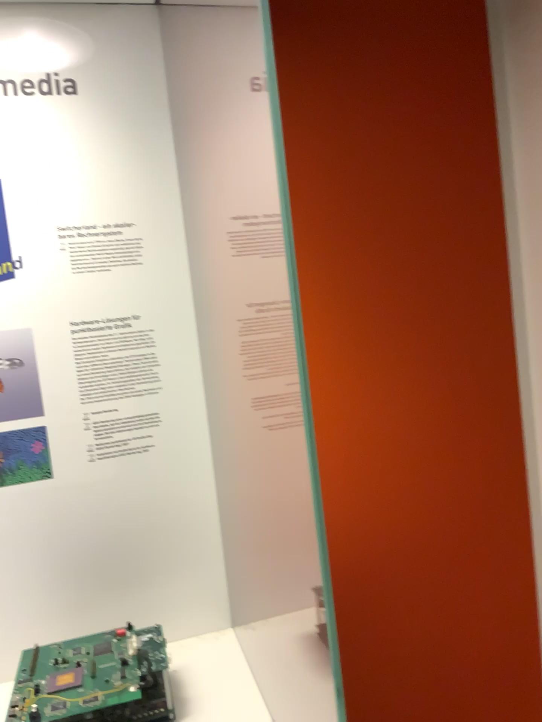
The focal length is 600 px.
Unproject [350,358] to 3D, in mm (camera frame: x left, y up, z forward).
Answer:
(-154, -10, 1148)

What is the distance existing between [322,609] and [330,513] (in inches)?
6.9

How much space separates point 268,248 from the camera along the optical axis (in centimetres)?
69

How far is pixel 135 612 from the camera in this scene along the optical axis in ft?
2.81

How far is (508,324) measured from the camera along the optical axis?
1.26 m

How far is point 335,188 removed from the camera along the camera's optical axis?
1.13 meters

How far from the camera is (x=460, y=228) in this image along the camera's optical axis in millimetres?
1217

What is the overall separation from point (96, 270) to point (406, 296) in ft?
2.34

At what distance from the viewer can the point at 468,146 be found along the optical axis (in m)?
1.22

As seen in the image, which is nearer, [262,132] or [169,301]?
[262,132]

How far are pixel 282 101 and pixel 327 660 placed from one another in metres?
0.96

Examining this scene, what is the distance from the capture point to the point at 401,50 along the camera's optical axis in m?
1.16

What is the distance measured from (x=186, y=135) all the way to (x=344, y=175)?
0.44 metres

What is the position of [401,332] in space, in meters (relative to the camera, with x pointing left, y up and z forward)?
(-0.26, 0.04, 1.18)

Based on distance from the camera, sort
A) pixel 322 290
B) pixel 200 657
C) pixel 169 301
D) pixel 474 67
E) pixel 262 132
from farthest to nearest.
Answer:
pixel 474 67, pixel 322 290, pixel 200 657, pixel 169 301, pixel 262 132

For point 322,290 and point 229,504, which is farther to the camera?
point 322,290

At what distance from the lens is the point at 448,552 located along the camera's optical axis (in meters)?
1.24

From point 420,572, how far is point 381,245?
0.67 m

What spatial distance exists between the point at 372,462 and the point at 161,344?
0.61 metres

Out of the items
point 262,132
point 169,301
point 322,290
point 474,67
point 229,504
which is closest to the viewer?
point 262,132

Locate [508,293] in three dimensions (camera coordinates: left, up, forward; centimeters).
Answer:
(-50, 12, 125)

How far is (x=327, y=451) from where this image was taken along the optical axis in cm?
115

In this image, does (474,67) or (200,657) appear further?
(474,67)
